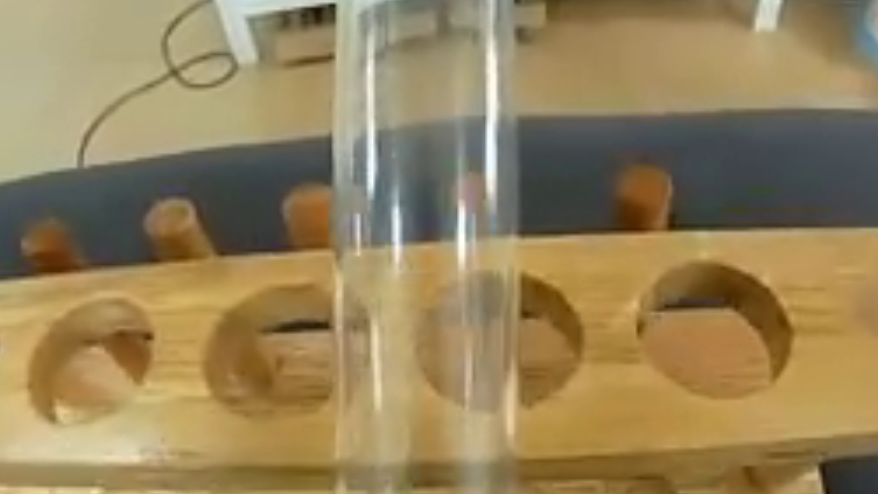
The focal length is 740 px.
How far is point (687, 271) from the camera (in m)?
0.103
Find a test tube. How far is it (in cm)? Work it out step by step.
Location: (421, 75)
Opposite edges: (337, 483), (512, 483)
Size in pixels = 512 − 337 = 175 px
Physical size ≈ 2.1 cm
Depth = focal length × physical size ÷ size in pixels = 740 × 2.1 ÷ 175 = 8.9 cm
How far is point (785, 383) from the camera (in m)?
0.091
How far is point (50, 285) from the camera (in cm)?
11.0
